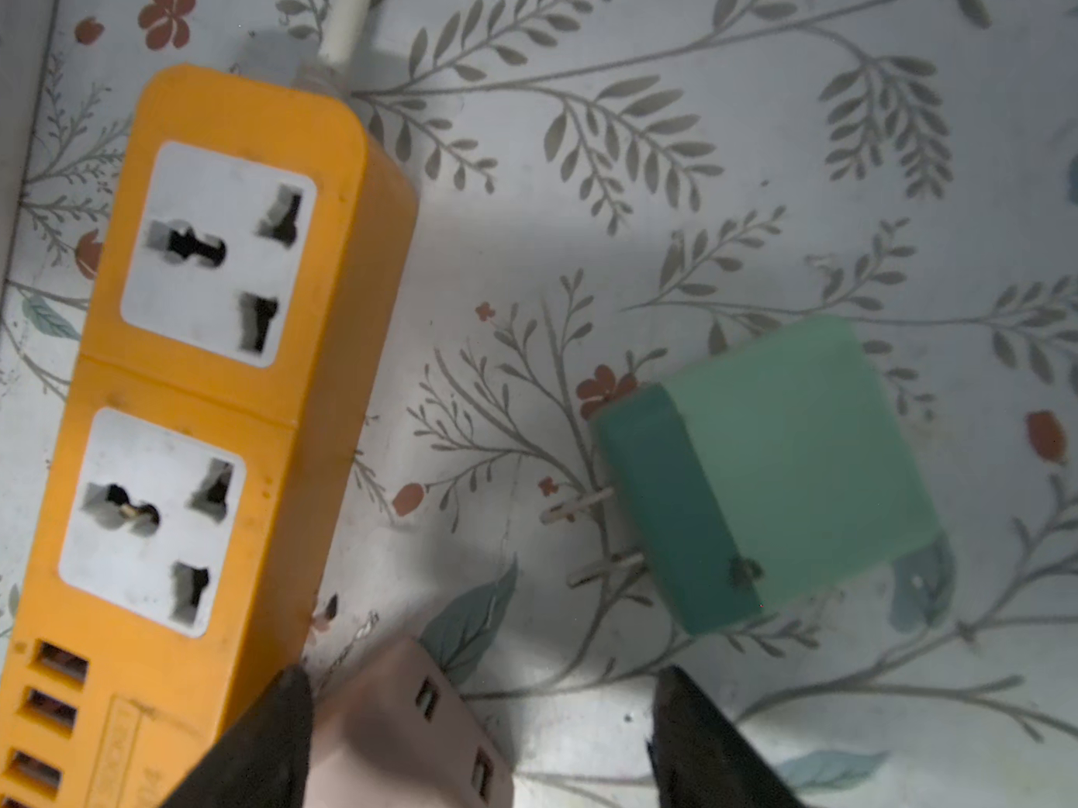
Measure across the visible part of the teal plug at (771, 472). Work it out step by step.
Actual span ≈ 4.6 cm
Opposite edges: (635, 530), (895, 420)
Span in the image = √((895 − 635)² + (530 − 420)²) = 282 px
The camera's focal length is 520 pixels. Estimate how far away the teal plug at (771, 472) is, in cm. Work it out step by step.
Depth = focal length × actual span ÷ span in the image = 520 × 4.6 ÷ 282 = 8.5 cm
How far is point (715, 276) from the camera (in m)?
0.115
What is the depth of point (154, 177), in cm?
10.3
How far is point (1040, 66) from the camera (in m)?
0.105
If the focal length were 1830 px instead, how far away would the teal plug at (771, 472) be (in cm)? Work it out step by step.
Depth = focal length × actual span ÷ span in the image = 1830 × 4.6 ÷ 282 = 29.9 cm
